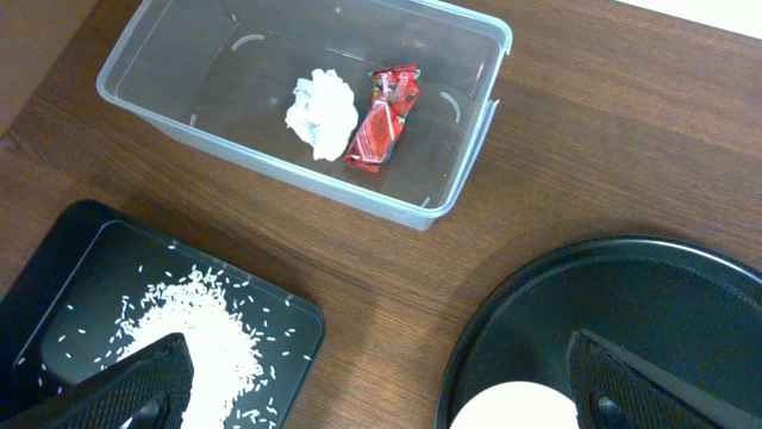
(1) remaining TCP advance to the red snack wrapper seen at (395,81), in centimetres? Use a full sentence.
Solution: The along-axis distance from the fingertips to the red snack wrapper seen at (395,81) works out to 34.4cm.
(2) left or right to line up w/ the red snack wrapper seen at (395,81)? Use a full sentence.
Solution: To line up with the red snack wrapper seen at (395,81), the gripper must shift right.
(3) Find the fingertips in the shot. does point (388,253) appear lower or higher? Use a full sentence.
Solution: Point (388,253) is higher in the shot.
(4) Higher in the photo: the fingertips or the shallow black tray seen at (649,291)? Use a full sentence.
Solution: In the photo, the shallow black tray seen at (649,291) appears higher than the fingertips.
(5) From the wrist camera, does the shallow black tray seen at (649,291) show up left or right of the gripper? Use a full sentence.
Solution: In this image, the shallow black tray seen at (649,291) sits on the gripper's right.
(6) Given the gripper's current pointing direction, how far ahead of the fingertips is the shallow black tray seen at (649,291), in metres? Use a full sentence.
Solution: Along the tool axis, the shallow black tray seen at (649,291) sits beyond the tool tip by 0.216m.
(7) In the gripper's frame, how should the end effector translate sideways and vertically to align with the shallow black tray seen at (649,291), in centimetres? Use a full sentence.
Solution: In the tool frame, pointing the fingers straight at the shallow black tray seen at (649,291) calls for a shift of 24.7cm right and 14.5cm down.
